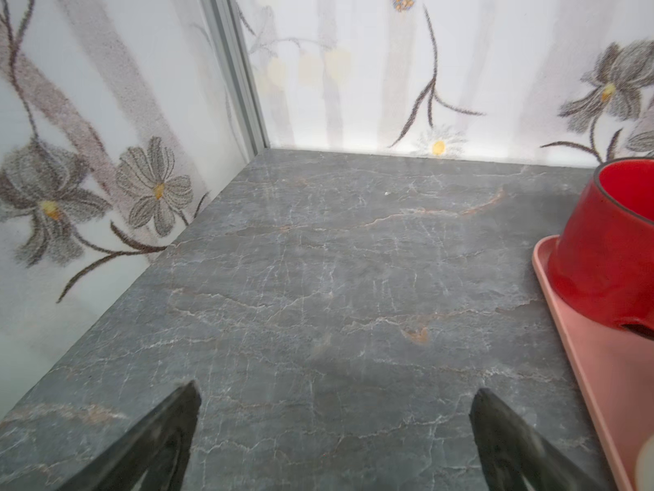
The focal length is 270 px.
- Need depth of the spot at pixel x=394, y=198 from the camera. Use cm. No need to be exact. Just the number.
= 34
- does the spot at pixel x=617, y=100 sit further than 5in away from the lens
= Yes
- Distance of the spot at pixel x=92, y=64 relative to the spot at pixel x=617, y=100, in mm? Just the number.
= 588
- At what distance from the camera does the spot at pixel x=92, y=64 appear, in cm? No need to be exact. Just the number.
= 27
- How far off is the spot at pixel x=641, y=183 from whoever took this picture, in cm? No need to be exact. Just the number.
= 19
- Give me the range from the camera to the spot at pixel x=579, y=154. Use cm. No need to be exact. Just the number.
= 37
